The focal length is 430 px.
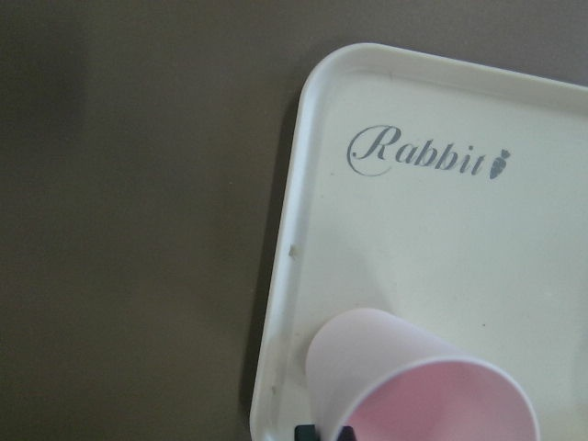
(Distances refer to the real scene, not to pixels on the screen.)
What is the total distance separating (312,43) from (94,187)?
0.130 meters

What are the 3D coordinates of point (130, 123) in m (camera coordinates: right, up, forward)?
(-0.080, 0.049, 0.208)

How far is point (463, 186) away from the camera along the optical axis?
0.228 meters

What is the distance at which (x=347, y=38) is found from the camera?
0.719 ft

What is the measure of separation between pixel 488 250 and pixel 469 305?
0.031m

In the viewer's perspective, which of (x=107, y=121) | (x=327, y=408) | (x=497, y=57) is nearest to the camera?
(x=327, y=408)

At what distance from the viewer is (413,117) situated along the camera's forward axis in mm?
224

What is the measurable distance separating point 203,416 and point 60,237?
114mm

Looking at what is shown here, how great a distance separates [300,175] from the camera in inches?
8.46

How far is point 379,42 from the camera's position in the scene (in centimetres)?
22.1

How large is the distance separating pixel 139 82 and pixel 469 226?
7.26 inches

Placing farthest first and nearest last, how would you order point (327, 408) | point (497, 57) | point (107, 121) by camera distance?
point (497, 57) → point (107, 121) → point (327, 408)

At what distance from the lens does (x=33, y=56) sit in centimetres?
20.2

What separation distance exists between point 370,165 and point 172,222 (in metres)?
0.105

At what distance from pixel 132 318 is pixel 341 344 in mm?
103

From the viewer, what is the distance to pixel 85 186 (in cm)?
20.7

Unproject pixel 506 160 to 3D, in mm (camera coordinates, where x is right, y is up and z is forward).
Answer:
(114, 34, 230)

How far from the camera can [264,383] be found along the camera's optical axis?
0.217 metres

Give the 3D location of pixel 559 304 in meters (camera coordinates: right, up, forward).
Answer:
(0.147, -0.045, 0.237)

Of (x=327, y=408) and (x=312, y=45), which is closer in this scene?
(x=327, y=408)

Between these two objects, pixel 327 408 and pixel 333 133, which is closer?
pixel 327 408

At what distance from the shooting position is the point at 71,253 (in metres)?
0.207

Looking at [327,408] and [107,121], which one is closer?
[327,408]
